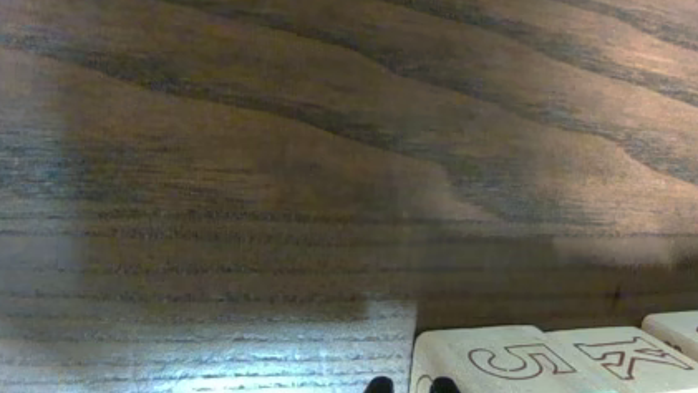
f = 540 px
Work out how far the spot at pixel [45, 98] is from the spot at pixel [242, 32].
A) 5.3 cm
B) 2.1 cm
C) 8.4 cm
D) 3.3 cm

D

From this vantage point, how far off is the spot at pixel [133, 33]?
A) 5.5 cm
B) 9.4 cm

B

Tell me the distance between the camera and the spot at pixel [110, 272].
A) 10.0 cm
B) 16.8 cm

A

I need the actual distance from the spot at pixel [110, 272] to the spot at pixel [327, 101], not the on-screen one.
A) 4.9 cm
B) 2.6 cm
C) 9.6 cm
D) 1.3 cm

A

